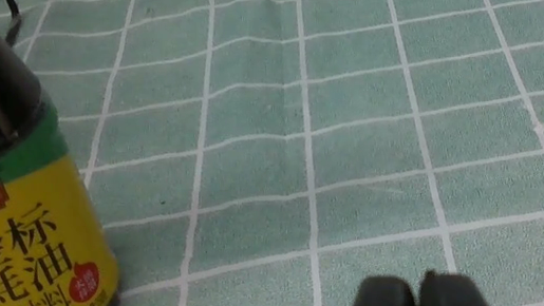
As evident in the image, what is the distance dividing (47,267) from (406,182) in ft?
0.472

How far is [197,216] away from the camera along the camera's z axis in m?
0.397

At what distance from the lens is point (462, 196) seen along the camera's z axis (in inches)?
14.69

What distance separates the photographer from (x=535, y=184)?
37.0 centimetres

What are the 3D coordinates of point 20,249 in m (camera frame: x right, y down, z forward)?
(-0.077, 0.030, 0.312)

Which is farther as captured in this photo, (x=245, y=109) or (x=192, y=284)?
(x=245, y=109)

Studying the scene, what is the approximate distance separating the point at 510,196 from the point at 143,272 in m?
0.145

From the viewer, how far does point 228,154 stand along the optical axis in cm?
42.5

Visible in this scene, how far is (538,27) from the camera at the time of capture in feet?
1.489

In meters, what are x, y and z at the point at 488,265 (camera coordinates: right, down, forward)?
(0.078, 0.041, 0.343)

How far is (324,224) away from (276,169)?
0.142 ft

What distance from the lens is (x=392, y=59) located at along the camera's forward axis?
1.502ft

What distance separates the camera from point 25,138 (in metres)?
0.299

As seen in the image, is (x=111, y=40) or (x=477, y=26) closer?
(x=477, y=26)

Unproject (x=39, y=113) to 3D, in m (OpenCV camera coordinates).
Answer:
(-0.071, -0.013, 0.306)

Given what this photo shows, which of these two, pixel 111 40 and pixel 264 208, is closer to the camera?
pixel 264 208

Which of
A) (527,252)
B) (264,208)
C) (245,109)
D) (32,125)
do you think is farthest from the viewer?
(245,109)

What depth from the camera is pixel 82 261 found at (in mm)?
331

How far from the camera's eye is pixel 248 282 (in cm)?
36.2

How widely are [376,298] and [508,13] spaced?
1.262 ft

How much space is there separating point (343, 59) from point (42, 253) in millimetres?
199

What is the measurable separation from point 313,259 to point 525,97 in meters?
0.125

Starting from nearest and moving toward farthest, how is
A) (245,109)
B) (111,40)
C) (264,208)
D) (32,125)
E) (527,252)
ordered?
(32,125) → (527,252) → (264,208) → (245,109) → (111,40)
